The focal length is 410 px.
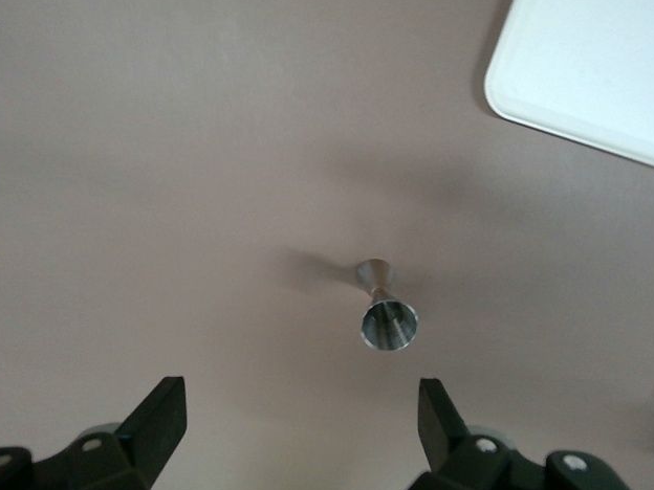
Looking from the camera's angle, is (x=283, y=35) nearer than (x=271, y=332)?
Yes

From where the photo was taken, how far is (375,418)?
0.503 m

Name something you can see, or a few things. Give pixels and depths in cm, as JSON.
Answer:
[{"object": "jigger", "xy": [386, 313], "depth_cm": 37.2}]

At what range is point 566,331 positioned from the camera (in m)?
0.467

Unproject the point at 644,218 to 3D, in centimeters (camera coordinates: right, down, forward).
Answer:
(33.6, -2.8, 42.7)

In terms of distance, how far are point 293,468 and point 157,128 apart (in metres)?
0.446

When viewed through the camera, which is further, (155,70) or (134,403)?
(134,403)

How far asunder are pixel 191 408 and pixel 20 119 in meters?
0.367

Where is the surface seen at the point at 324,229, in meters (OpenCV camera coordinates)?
(-0.003, -0.016, 0.431)

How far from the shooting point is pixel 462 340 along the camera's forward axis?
1.544 feet

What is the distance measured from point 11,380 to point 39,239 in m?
0.193

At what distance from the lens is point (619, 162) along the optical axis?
16.14 inches

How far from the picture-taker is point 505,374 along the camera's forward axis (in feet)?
1.590

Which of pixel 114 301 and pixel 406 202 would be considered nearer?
pixel 406 202

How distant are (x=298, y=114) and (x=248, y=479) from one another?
18.33 inches

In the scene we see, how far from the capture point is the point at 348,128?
400mm

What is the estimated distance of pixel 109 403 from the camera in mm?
497

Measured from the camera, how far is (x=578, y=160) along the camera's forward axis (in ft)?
1.342
